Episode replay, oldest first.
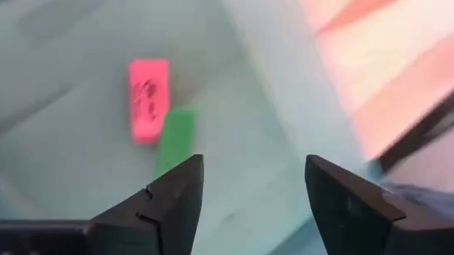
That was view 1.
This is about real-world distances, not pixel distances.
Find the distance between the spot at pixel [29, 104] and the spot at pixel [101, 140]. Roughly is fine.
4 cm
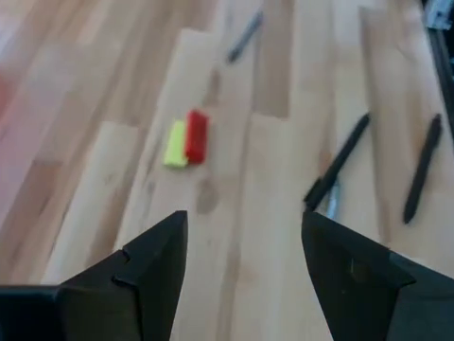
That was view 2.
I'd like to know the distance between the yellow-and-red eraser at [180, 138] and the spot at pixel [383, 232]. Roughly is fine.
20 cm
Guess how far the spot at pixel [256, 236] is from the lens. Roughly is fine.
26 cm
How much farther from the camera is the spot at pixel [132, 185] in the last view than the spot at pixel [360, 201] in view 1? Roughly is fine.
19 cm
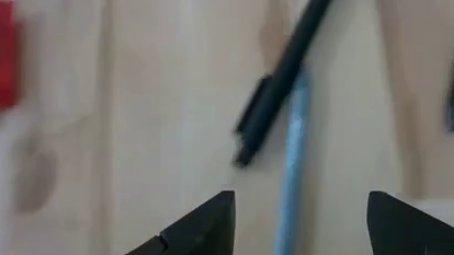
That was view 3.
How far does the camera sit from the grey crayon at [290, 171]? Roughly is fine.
15 cm
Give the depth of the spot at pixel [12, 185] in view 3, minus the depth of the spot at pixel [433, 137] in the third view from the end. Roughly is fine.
-10 cm
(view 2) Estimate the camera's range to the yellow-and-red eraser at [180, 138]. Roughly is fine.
29 cm
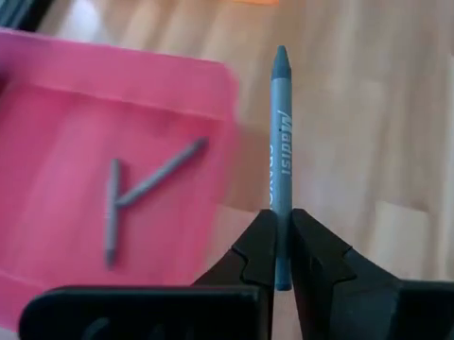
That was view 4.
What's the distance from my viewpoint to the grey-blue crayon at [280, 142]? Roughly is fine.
10 cm
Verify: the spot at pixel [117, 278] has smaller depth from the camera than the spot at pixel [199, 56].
yes
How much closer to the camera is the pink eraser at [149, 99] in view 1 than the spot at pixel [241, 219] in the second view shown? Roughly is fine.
10 cm
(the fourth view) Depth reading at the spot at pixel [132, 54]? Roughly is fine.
23 cm
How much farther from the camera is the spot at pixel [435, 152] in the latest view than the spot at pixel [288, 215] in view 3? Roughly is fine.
8 cm
